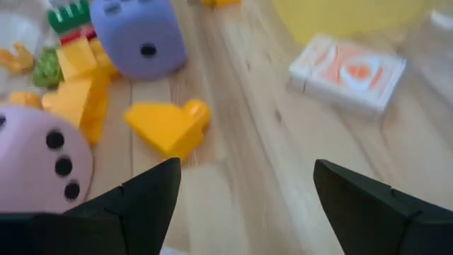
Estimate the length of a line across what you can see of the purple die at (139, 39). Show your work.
Physical size ≈ 7.9 cm
Opposite edges: (99, 39), (182, 39)
Size in pixels = 182 − 99 = 83 px
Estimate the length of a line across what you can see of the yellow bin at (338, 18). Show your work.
Physical size ≈ 14.0 cm
Opposite edges: (284, 21), (407, 21)
Size in pixels = 407 − 284 = 123 px
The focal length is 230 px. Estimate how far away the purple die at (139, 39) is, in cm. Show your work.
Distance = focal length × physical size ÷ size in pixels = 230 × 7.9 ÷ 83 = 21.9 cm
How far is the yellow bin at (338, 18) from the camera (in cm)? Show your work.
Distance = focal length × physical size ÷ size in pixels = 230 × 14.0 ÷ 123 = 26.2 cm
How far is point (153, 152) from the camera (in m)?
0.220
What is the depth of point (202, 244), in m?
0.173
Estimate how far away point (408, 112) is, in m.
0.209
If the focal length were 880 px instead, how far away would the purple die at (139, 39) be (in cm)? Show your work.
Distance = focal length × physical size ÷ size in pixels = 880 × 7.9 ÷ 83 = 83.8 cm
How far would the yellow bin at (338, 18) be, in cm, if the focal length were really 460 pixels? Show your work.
Distance = focal length × physical size ÷ size in pixels = 460 × 14.0 ÷ 123 = 52.4 cm
